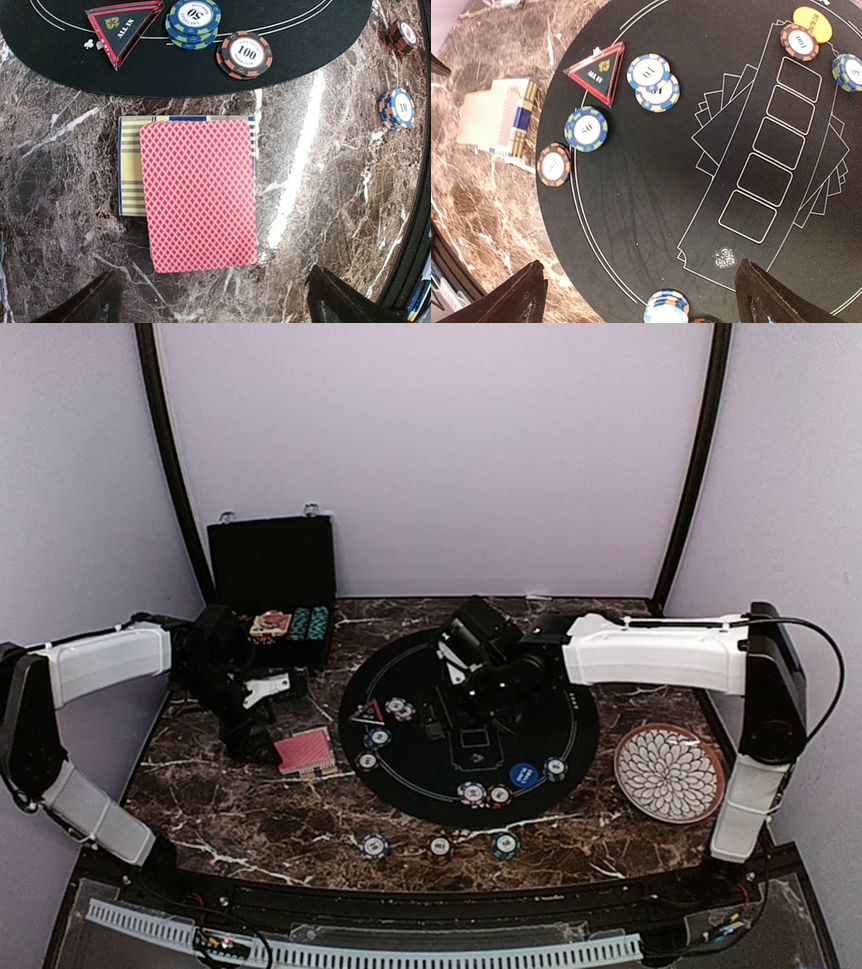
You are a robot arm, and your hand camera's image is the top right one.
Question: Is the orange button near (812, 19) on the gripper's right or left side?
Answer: right

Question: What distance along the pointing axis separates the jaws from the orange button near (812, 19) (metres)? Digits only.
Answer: 0.160

